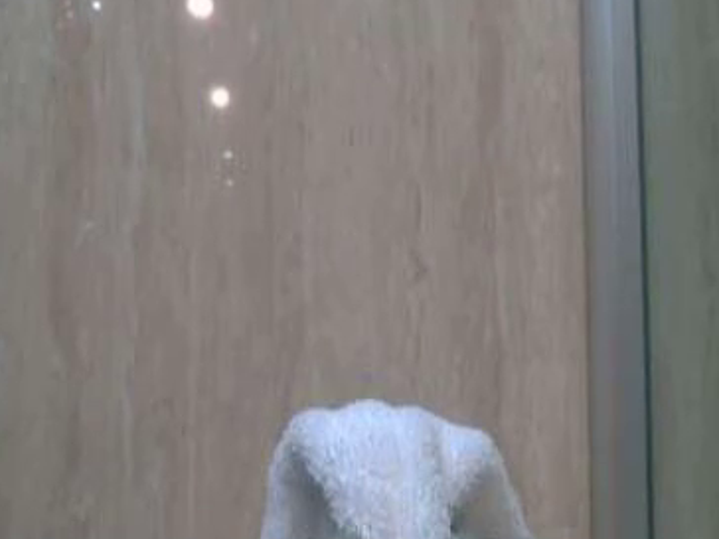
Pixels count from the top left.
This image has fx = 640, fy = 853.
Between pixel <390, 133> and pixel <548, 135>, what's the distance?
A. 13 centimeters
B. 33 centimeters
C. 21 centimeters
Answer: A
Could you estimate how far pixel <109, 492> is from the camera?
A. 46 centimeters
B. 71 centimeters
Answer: A
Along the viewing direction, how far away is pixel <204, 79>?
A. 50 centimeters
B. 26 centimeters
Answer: A
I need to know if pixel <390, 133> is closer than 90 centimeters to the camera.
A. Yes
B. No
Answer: A
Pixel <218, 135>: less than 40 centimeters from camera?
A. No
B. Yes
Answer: A
